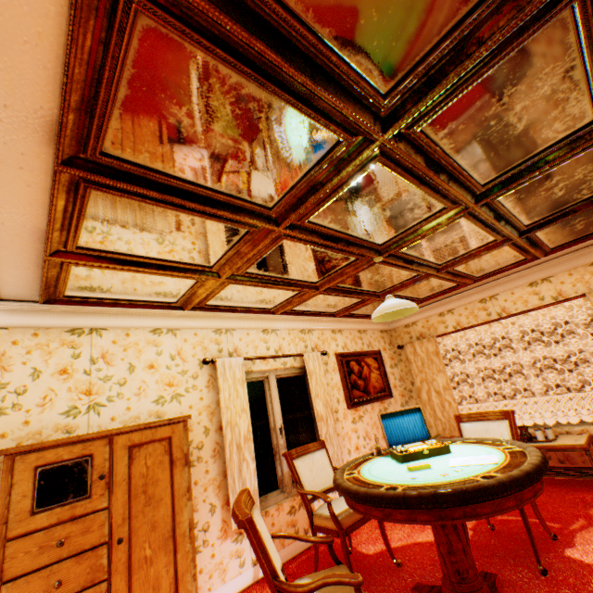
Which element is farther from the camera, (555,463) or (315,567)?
(555,463)

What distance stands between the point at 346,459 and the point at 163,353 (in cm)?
332

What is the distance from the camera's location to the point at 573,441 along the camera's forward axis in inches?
162

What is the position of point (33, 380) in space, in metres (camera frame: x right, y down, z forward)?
(-2.46, 0.78, 2.78)

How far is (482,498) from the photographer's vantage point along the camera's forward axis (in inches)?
68.7

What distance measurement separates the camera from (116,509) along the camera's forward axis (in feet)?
7.52

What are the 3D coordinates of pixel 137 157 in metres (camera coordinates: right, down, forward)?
(-0.84, -0.74, 1.56)

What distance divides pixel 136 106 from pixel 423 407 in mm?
6693

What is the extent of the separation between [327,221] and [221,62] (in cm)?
145

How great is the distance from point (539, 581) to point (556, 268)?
4244 millimetres

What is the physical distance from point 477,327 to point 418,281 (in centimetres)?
223

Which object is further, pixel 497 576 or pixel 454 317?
pixel 454 317

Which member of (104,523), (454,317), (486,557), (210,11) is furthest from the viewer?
(454,317)

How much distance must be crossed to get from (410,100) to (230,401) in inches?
140

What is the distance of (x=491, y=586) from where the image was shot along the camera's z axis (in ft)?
7.67

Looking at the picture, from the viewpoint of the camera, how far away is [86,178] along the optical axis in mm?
1565

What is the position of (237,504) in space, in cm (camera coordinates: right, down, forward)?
(-39, 136, 194)

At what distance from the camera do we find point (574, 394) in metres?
38.0

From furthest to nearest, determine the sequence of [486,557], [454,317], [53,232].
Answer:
1. [454,317]
2. [486,557]
3. [53,232]

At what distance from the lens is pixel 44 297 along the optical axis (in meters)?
2.72

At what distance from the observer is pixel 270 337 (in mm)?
4711

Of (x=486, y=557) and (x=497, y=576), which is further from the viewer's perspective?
(x=486, y=557)

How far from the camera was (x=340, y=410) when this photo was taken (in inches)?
201
